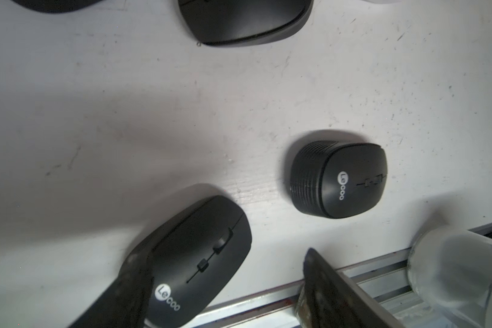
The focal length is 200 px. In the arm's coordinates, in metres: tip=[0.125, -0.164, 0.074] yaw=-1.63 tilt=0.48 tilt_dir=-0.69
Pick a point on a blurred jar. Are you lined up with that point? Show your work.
Blurred jar: pixel (464, 276)
Spot straight below the gripper: (206, 214)
Offset right in the picture ≈ 0.247 m
Offset up in the picture ≈ -0.080 m
Picture right, in the arm's axes = (cos(yaw), sin(yaw)) = (cos(-1.63), sin(-1.63)) = (-0.059, -0.998)
Picture up, in the arm's axes = (-sin(yaw), cos(yaw)) = (0.998, -0.059)
Move = offset right × picture right + offset up × picture up = 0.247 × (-0.059, -0.998) + (-0.080) × (0.998, -0.059) = (-0.094, -0.242) m
Target = tip + move = (0.125, -0.164) + (-0.094, -0.242) = (0.031, -0.406) m
Distance to move = √((-0.094)² + (-0.242)²) = 0.260 m
Lined up (within 0.02 m)? 0.260 ≥ 0.02, so no
